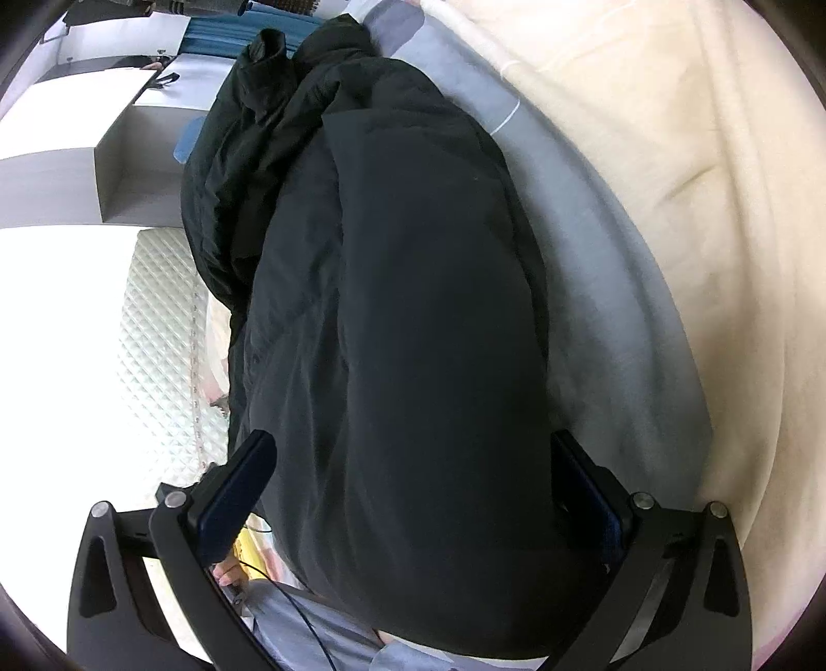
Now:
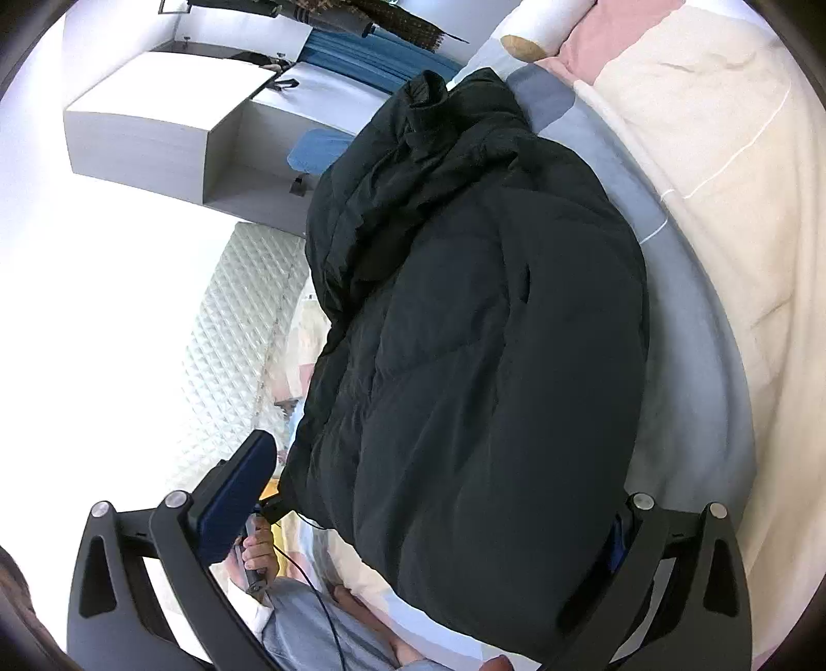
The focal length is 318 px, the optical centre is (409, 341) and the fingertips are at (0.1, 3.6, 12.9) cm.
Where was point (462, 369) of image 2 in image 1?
[309, 334]
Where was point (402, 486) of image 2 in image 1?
[282, 483]
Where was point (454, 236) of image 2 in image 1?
[299, 189]
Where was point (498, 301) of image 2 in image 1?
[333, 247]
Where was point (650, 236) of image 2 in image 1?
[503, 124]
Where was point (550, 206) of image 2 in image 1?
[365, 121]
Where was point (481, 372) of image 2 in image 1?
[326, 335]
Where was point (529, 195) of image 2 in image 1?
[344, 116]
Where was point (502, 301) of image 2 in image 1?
[337, 246]
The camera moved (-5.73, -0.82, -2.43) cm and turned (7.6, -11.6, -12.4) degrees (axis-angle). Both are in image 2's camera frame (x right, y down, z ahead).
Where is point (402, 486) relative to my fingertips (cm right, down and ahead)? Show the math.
Same point in image 1: (282, 483)
Lens distortion: too large to triangulate
Depth ≈ 19.2 cm
Right of the camera ≈ -0.4 cm
Down from the camera ≈ 9.5 cm
Offset = (right, down, depth) - fingertips = (-0.4, 9.5, 19.2) - (0.1, 3.6, 12.9) = (-0.5, 5.9, 6.3) cm
Would closing now pinch that exact spot? no
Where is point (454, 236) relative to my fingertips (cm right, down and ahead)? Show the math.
Same point in image 1: (299, 189)
Lens distortion: too large to triangulate
Depth ≈ 27.1 cm
Right of the camera ≈ 4.0 cm
Down from the camera ≈ -9.3 cm
Offset = (right, down, depth) - fingertips = (4.0, -9.3, 27.1) - (0.1, 3.6, 12.9) = (3.9, -12.9, 14.2) cm
Would closing now pinch that exact spot? no
